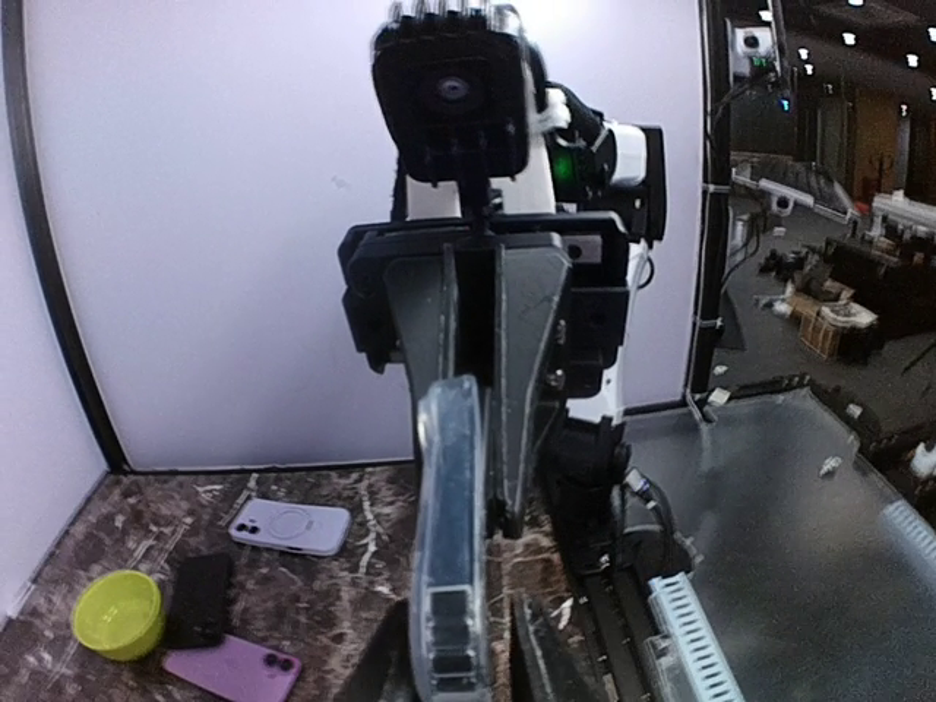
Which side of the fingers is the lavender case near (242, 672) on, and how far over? From here, 213 mm left.
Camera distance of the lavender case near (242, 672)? 393 mm from the camera.
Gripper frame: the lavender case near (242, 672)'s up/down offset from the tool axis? 358 mm down relative to the gripper axis.
